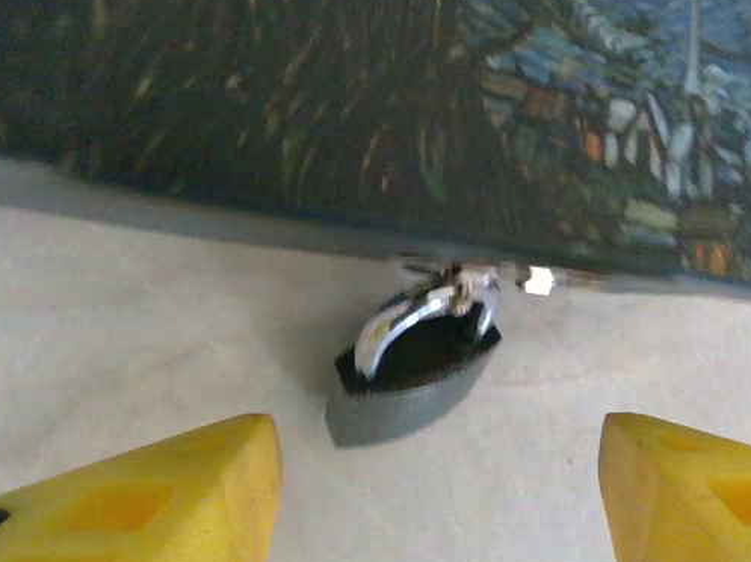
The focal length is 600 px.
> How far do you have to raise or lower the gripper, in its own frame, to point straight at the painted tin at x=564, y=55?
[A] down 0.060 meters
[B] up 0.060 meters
B
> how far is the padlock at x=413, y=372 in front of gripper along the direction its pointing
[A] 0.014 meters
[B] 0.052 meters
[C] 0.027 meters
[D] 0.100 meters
A
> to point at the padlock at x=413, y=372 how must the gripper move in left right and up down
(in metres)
left 0.004 meters; up 0.003 meters
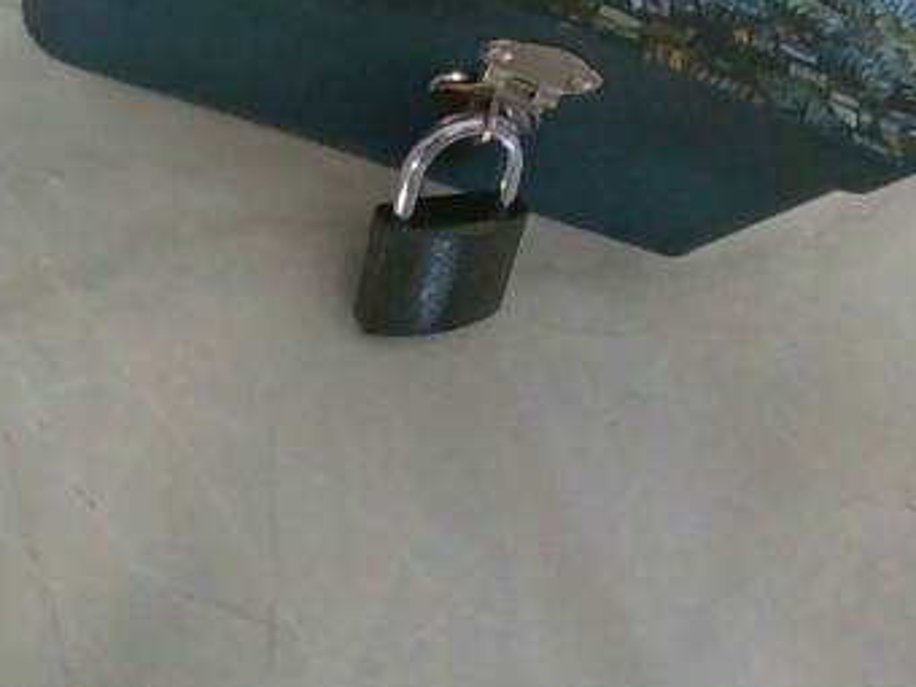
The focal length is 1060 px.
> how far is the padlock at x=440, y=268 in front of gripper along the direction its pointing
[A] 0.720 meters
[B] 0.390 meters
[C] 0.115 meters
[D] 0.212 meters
C
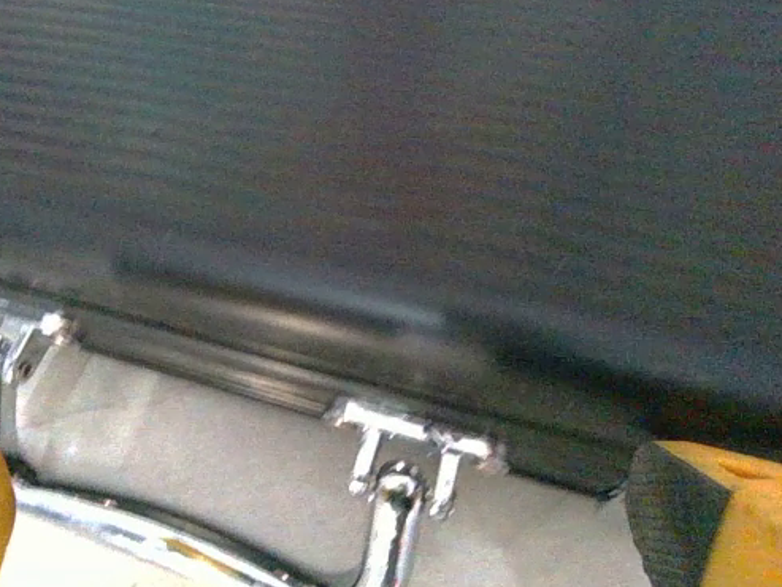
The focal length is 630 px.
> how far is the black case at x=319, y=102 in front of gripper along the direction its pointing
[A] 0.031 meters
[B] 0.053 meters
B
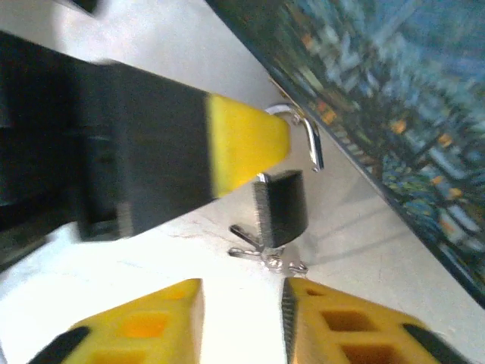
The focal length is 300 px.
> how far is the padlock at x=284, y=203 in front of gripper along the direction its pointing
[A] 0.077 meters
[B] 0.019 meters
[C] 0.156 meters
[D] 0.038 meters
D
